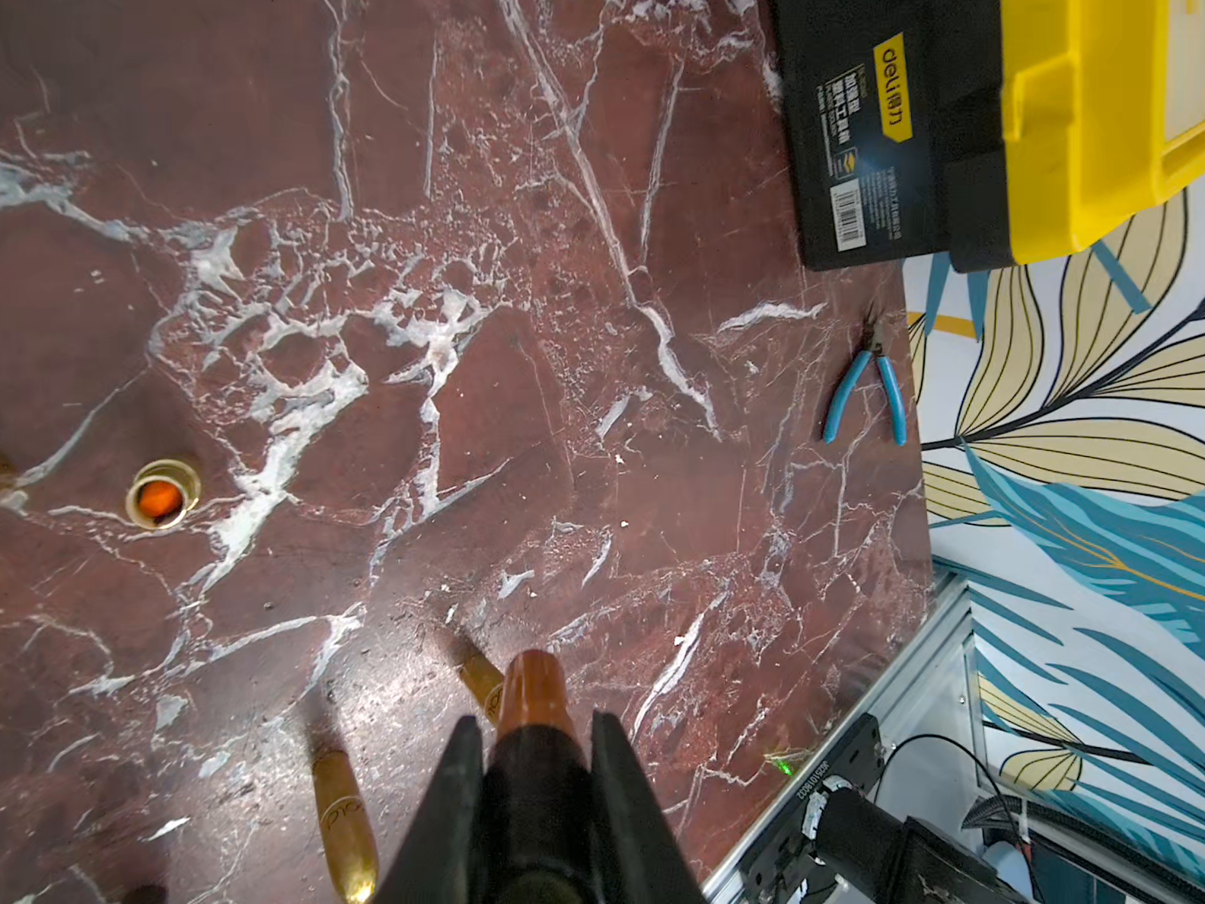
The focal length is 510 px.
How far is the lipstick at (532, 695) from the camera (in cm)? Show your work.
Real size ≈ 1.4 cm
Opposite edges: (502, 695), (566, 697)
Size in pixels = sqrt((566 - 502)^2 + (697 - 695)^2) = 64 px
Depth = focal length * real size / size in pixels = 510 * 1.4 / 64 = 11.2 cm
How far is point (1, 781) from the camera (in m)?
0.191
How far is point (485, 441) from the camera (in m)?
0.279
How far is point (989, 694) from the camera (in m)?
0.635
